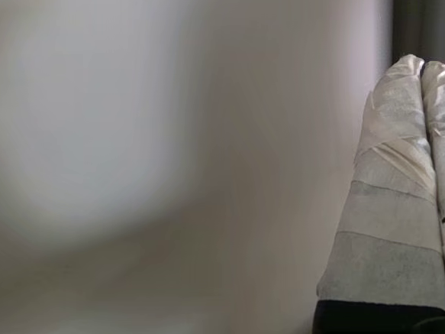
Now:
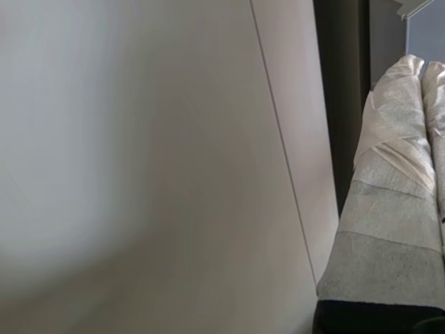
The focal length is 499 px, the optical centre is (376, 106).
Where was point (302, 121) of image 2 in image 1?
[355, 97]
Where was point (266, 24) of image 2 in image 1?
out of view
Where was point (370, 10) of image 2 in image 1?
out of view
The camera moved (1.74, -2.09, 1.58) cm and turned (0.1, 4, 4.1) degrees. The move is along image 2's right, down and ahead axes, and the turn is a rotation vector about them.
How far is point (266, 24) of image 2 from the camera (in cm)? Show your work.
Match in image 1: out of view, so can't triangulate
Estimated depth ≈ 41.0 cm
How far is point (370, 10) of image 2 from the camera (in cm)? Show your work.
Match in image 1: out of view, so can't triangulate
Estimated depth ≈ 47.4 cm
